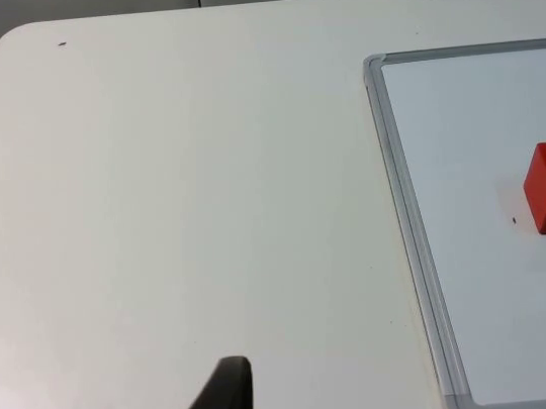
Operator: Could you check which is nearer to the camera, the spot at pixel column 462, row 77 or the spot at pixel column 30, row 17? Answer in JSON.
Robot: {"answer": "spot at pixel column 462, row 77"}
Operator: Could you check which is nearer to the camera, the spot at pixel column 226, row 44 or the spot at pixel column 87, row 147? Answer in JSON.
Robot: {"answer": "spot at pixel column 87, row 147"}
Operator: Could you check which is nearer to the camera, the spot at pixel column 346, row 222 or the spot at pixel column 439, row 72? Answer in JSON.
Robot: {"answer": "spot at pixel column 346, row 222"}
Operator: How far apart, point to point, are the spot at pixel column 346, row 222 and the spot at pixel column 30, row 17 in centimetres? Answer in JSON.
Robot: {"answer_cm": 53.8}
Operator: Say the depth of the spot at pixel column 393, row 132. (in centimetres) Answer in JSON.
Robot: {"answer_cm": 56.2}
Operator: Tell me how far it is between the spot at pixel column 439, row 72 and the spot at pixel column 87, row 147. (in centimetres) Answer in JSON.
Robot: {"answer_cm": 34.7}
